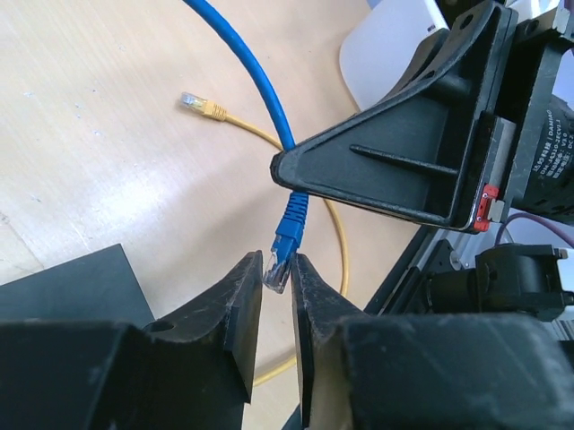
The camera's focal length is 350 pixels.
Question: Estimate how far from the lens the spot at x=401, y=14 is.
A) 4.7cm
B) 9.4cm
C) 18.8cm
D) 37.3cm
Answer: D

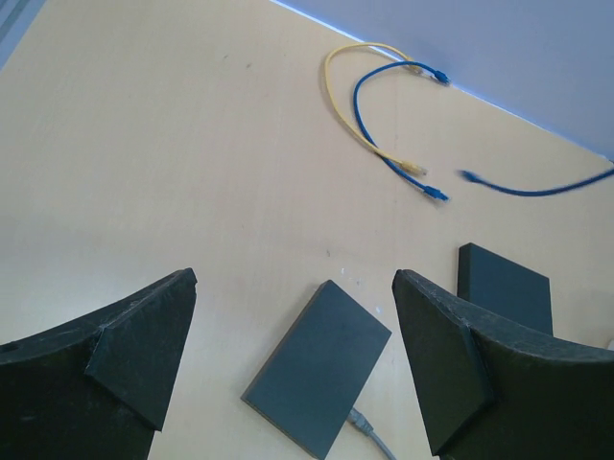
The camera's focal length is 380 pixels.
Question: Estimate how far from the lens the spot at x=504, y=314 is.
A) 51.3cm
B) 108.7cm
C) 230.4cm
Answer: A

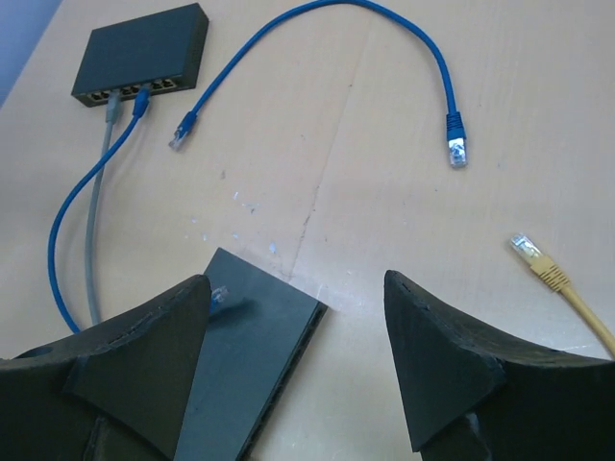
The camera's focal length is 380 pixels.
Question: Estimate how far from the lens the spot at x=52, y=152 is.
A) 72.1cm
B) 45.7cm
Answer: B

